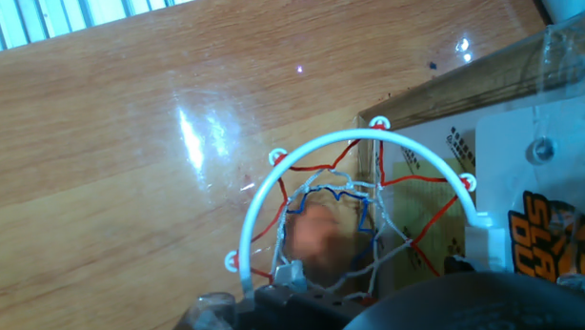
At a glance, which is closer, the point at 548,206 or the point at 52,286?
the point at 548,206

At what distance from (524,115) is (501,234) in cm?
6.8

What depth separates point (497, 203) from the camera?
0.839 ft

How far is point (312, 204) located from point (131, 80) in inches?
9.74

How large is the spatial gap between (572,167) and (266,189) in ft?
0.50

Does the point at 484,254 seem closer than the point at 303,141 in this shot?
Yes

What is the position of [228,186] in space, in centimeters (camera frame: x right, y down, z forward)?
(-7.3, 2.4, 49.1)

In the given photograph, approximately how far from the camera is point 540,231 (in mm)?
223

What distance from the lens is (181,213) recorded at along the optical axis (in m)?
0.48

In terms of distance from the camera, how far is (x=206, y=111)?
1.613 ft

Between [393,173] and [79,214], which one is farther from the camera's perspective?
[79,214]

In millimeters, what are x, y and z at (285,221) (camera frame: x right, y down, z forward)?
(-8, 65, 494)

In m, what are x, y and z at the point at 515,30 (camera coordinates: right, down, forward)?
(0.273, -0.164, 0.528)

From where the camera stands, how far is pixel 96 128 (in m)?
0.48

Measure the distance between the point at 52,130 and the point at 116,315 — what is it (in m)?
0.21

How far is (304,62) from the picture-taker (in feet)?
1.65

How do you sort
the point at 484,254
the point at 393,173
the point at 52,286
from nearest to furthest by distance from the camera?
1. the point at 484,254
2. the point at 393,173
3. the point at 52,286

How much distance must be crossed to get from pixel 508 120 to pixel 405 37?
0.29 meters

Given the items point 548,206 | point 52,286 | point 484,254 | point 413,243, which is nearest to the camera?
point 548,206

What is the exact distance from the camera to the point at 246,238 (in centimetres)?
24.0

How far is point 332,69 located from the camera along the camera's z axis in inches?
19.93

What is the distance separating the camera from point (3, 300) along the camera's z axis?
0.47 m

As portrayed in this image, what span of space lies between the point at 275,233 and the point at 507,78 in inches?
12.10
